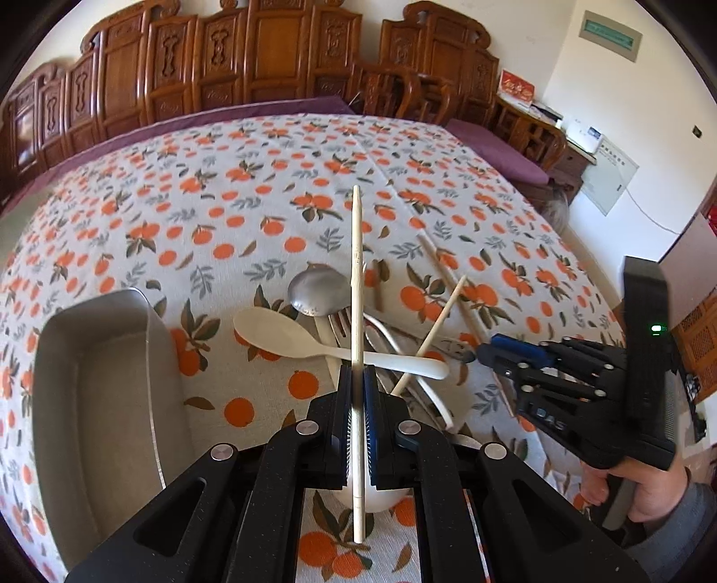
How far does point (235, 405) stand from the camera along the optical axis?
0.166 m

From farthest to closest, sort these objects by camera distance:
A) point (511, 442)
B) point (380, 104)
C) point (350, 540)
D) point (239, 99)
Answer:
point (239, 99)
point (380, 104)
point (511, 442)
point (350, 540)

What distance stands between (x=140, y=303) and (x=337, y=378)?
152mm

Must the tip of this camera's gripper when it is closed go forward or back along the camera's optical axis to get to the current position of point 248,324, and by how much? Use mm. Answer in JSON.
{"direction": "forward", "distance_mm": 62}

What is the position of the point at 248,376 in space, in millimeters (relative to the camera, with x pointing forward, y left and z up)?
(180, 78, -50)

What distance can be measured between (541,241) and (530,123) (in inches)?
43.56

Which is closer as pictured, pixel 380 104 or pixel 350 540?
pixel 350 540

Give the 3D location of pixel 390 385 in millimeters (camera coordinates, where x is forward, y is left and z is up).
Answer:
(195, -24, -59)

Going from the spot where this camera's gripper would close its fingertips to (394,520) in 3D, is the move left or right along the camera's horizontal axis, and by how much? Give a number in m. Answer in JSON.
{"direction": "right", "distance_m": 0.024}

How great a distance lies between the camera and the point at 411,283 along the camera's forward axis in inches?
10.02

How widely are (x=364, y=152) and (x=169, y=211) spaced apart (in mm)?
311

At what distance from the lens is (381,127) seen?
1.665 ft

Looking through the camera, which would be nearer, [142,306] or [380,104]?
[142,306]

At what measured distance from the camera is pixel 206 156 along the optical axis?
0.344 metres

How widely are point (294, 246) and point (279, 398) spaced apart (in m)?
0.144

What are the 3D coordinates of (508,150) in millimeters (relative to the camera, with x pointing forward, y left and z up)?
(945, -662, 680)

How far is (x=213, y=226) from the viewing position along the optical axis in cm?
25.6

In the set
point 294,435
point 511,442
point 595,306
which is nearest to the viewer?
point 294,435

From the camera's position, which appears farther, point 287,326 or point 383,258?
point 383,258

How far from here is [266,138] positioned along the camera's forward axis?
399 millimetres

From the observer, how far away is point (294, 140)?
403 mm

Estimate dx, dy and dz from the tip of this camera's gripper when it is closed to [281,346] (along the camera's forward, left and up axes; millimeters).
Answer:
(59, 54, 5)

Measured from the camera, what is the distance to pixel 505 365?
183 millimetres

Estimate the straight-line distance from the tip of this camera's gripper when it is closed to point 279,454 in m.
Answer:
0.072

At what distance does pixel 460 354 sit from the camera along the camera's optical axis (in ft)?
0.714

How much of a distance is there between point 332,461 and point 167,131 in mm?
1112

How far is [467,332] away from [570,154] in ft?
5.111
